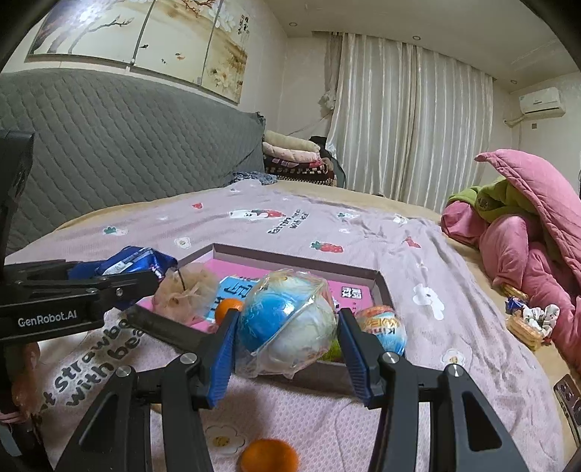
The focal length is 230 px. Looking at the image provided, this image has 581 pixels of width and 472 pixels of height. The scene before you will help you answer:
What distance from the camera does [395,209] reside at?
44.66 inches

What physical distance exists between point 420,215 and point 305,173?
114.9 centimetres

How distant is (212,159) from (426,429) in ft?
4.609

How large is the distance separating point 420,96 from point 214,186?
260.4 centimetres

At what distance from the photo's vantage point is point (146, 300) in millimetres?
244

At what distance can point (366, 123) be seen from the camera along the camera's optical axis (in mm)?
2443

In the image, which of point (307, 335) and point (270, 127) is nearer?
point (307, 335)

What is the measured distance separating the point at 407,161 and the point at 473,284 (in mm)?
2487

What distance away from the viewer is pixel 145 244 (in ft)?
1.320

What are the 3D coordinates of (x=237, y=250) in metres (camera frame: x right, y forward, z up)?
(-0.096, 0.407, -0.025)

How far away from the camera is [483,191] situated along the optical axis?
647 mm

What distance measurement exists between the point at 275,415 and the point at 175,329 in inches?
4.73

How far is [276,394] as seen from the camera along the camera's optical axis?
0.160 metres

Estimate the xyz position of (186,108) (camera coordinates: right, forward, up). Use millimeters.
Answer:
(-531, 971, 672)

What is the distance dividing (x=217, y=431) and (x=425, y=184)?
2.964 meters

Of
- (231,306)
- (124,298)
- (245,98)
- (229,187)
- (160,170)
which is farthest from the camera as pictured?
(245,98)

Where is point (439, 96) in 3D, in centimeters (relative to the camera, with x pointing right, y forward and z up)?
(183.5, 201.0, 179.1)

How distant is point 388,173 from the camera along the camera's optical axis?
2538 mm

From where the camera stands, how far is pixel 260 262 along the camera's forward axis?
1.302 feet

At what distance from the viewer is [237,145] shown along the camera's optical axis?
1505 millimetres

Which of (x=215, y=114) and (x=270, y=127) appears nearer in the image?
(x=215, y=114)

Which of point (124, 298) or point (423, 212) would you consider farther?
point (423, 212)

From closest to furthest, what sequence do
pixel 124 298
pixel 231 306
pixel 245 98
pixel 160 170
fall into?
1. pixel 124 298
2. pixel 231 306
3. pixel 160 170
4. pixel 245 98
